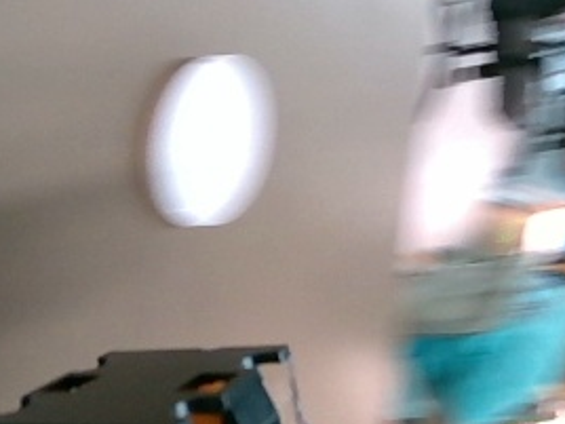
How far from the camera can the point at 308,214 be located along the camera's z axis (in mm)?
1105

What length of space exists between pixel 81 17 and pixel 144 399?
0.61 metres

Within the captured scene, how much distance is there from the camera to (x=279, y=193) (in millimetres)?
1020

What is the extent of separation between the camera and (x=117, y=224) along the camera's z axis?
761 millimetres

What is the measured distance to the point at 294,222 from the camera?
1.07m

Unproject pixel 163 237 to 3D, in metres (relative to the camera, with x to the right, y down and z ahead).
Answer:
(-0.121, 0.024, 0.827)

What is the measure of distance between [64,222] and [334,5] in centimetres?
51.3

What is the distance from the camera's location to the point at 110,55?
2.301 feet

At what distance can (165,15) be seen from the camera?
2.479ft

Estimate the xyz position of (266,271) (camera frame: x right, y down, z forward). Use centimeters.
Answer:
(-2.1, 7.2, 103.4)

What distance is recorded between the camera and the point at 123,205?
0.76 m

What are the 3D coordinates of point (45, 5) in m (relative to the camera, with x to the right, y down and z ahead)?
(-0.186, -0.162, 0.623)

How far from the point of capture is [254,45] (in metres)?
0.90

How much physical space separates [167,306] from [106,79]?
0.27 m

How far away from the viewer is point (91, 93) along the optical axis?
0.69 meters
